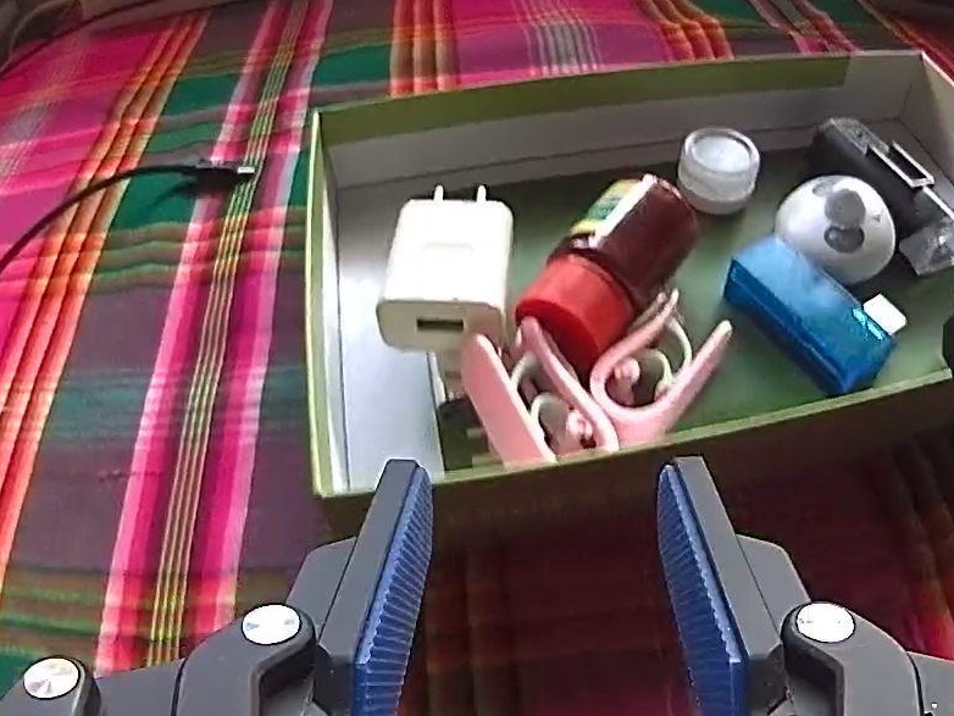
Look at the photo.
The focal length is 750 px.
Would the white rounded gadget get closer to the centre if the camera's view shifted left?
No
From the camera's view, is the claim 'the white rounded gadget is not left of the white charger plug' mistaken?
No
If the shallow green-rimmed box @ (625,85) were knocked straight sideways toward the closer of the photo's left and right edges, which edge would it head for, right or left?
Right
